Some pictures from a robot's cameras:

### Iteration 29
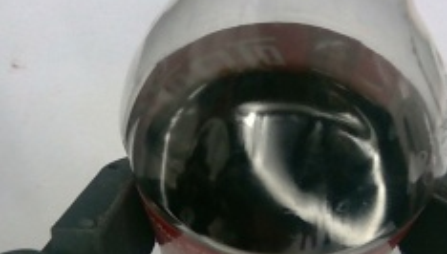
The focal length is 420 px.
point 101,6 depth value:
30.5 cm
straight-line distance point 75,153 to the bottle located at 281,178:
18.0 cm
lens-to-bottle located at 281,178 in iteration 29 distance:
7.2 cm
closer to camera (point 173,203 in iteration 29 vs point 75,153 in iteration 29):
point 173,203 in iteration 29

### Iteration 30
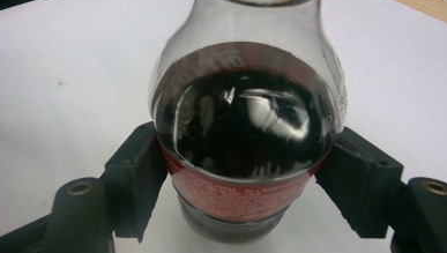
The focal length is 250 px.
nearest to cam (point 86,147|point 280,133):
point 280,133
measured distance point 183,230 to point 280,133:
13.2 cm
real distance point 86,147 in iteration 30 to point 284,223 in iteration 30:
17.1 cm
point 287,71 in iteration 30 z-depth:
7.3 cm
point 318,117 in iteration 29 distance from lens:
7.5 cm
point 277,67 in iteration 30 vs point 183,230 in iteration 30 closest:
point 277,67 in iteration 30
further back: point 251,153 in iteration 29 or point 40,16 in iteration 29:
point 40,16 in iteration 29
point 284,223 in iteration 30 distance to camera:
17.4 cm
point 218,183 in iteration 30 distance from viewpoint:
7.1 cm
